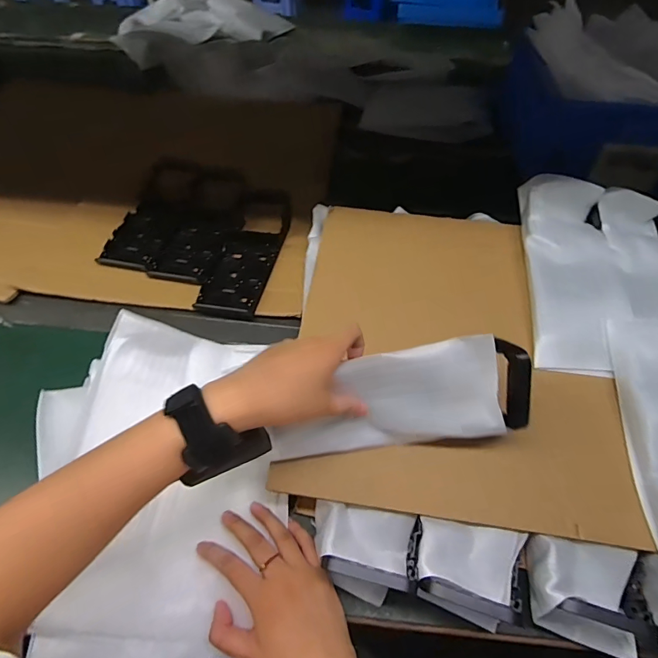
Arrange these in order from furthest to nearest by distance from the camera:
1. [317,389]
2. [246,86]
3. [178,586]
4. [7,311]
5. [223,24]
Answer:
[223,24], [246,86], [7,311], [178,586], [317,389]

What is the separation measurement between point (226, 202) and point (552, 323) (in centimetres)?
48.3

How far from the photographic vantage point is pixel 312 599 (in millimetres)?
338

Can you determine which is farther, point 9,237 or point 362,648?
point 9,237

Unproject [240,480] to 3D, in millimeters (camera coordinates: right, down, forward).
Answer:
(-85, 146, 405)

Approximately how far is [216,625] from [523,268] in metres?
0.491

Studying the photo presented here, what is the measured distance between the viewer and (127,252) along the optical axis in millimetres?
586

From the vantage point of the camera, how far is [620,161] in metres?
0.657

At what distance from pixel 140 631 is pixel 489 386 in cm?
34.6

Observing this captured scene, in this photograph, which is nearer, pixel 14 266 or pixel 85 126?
pixel 14 266

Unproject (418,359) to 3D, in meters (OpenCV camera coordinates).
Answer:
(0.075, 0.026, 0.354)

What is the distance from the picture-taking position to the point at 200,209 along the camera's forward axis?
64.5 centimetres

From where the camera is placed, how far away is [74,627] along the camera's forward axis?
13.03 inches

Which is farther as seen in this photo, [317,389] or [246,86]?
[246,86]

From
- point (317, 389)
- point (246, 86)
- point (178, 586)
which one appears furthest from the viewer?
point (246, 86)

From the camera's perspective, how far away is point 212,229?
2.057 feet

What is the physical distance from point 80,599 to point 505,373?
1.296 ft

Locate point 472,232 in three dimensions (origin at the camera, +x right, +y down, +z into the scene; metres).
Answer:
(0.193, -0.130, 0.566)

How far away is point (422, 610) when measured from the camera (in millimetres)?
360

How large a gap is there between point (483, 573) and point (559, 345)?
0.243 m

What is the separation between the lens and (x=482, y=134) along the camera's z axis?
821 mm

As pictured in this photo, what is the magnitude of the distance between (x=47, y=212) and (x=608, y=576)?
799 mm

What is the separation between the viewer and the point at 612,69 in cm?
61.0
